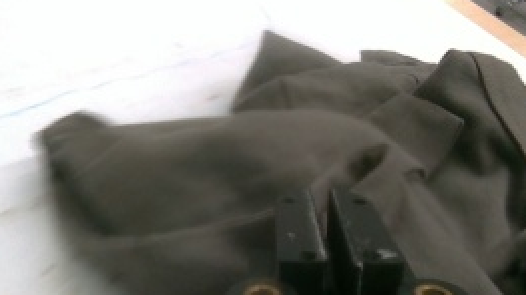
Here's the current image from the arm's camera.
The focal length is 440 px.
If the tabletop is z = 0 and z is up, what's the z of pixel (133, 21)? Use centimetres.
0.0 centimetres.

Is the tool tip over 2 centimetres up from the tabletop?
Yes.

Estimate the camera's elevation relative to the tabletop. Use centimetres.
12.0 centimetres.

